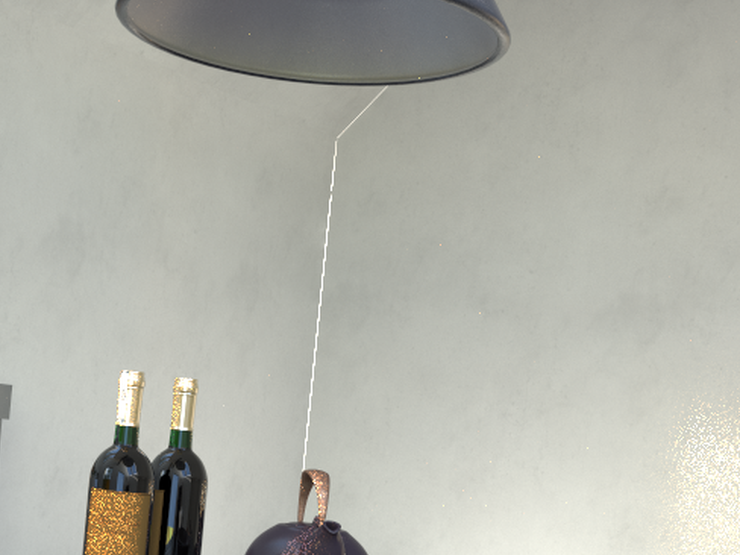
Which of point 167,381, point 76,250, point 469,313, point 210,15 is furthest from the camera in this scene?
point 469,313

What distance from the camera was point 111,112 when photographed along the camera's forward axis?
4.89m

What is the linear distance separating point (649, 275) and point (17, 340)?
2.44m

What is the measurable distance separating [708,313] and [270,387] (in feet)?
5.95

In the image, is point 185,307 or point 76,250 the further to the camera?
point 185,307

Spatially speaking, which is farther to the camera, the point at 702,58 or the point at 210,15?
the point at 702,58

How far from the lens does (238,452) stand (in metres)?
5.59

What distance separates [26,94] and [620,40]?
2.38 meters

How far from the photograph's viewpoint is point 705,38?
538 cm

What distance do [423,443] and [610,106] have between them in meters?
1.55

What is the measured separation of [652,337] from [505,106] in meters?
1.16

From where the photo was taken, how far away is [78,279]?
187 inches

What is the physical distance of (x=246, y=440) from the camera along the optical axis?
5632 mm

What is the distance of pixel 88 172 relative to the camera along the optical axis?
478 cm

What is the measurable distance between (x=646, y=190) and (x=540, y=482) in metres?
1.21

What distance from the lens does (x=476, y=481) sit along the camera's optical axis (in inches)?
219

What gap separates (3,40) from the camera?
4433 mm

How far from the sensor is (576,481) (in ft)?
17.6

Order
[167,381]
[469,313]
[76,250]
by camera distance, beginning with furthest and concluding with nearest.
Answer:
[469,313] > [167,381] > [76,250]

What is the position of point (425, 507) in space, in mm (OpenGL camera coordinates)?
(231, -979, -5673)

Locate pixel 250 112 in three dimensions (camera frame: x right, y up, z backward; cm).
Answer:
(-49, 67, -561)

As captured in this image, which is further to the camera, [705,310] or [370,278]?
[370,278]

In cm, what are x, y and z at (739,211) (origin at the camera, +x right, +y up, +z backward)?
(135, 23, -521)
